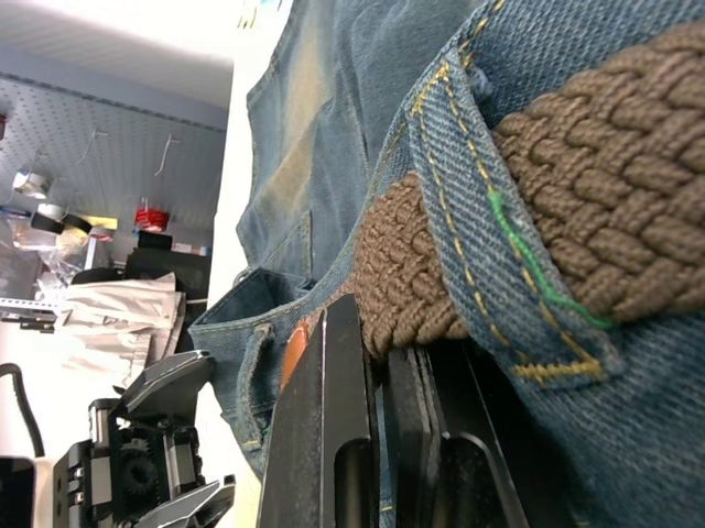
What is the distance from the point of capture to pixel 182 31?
0.85 m

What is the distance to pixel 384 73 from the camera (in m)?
0.17

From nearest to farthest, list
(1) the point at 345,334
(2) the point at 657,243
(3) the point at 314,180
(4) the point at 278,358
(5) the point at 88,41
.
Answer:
1. (2) the point at 657,243
2. (1) the point at 345,334
3. (4) the point at 278,358
4. (3) the point at 314,180
5. (5) the point at 88,41

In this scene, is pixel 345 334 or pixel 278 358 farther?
pixel 278 358

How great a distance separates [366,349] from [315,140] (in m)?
0.23

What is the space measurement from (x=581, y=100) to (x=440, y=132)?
21mm

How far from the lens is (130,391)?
0.21m

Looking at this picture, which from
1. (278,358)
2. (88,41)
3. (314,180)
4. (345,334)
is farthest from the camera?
(88,41)

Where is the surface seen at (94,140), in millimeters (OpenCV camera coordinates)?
(-575, -270, 963)

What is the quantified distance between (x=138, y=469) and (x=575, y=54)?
0.24m

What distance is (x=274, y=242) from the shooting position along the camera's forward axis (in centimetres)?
35.3

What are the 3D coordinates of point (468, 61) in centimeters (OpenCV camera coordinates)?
(2.1, -3.5, 7.4)

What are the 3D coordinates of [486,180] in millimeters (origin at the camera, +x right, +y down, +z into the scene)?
(20, -11, 61)

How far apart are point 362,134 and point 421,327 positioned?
153mm

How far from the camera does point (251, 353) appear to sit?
0.620 ft

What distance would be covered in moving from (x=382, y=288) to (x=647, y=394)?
0.04 metres

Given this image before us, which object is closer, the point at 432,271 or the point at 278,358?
the point at 432,271

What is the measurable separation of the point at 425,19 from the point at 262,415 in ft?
0.55

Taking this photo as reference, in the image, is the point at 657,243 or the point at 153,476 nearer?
the point at 657,243

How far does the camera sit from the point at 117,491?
0.20 meters

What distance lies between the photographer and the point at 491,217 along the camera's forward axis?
0.06 m

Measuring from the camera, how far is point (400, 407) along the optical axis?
6.2 cm

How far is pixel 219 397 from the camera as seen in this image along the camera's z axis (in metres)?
0.21
